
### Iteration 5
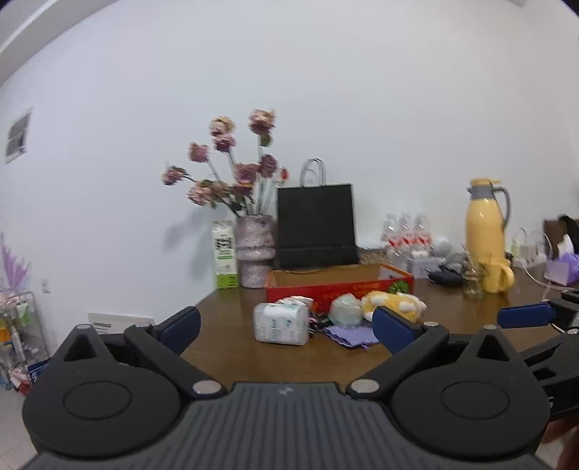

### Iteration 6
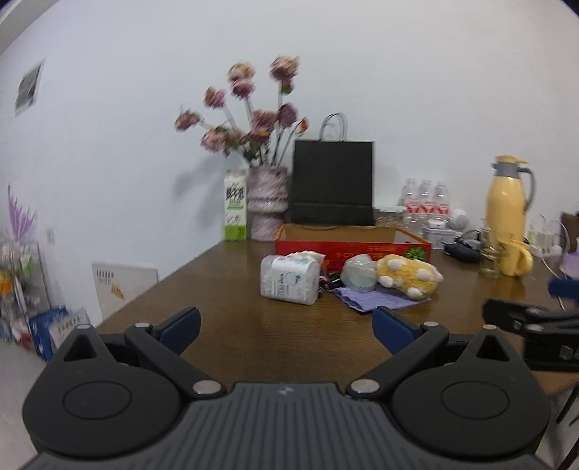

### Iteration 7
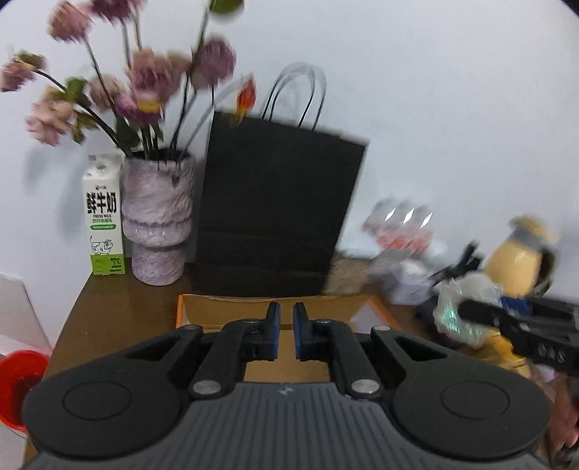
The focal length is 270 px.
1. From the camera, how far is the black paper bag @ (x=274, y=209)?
449 mm.
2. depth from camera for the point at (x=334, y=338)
88 mm.
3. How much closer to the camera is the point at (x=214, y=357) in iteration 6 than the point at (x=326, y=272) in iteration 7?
261 mm.
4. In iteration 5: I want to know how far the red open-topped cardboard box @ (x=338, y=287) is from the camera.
549 mm.
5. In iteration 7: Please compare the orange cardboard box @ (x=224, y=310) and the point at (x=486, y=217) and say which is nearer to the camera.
The orange cardboard box @ (x=224, y=310).
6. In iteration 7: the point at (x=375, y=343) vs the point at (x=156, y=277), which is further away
The point at (x=156, y=277).
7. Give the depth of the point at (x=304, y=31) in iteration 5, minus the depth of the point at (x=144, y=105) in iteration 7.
668 mm.
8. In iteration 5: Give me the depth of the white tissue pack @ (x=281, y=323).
416 mm.
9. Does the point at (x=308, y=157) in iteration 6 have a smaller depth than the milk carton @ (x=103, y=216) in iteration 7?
No.
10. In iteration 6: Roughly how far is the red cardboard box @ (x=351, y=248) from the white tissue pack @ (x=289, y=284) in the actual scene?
177 mm.
